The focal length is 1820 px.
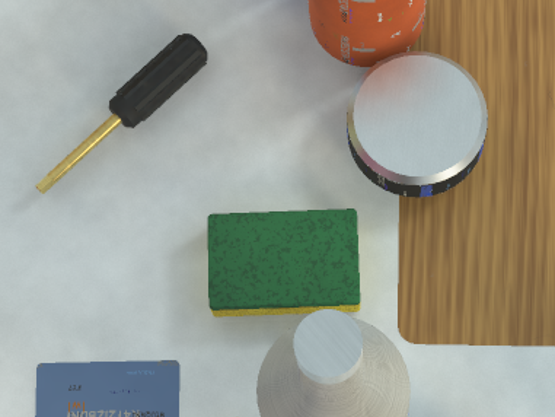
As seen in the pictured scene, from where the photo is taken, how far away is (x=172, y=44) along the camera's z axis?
1.128m

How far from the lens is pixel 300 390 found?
84.6 centimetres

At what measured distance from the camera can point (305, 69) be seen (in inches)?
44.88

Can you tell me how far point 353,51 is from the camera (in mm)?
1109

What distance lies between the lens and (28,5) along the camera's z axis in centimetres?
116.1

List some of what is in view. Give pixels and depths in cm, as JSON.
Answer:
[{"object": "bottle", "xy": [335, 408], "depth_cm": 84.5}]

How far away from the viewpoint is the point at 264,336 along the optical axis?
1094mm

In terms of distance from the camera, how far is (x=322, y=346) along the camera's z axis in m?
0.784

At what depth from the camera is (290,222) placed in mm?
1087
